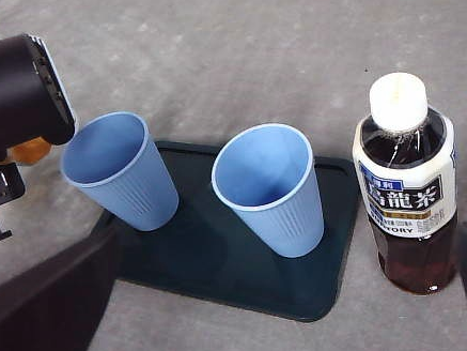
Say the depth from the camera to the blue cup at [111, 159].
about 47.2 cm
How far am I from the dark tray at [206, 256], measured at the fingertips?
about 35.0 cm
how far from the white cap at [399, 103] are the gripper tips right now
about 15.4 cm
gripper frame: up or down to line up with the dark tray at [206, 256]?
down
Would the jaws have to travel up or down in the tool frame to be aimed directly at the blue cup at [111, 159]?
down
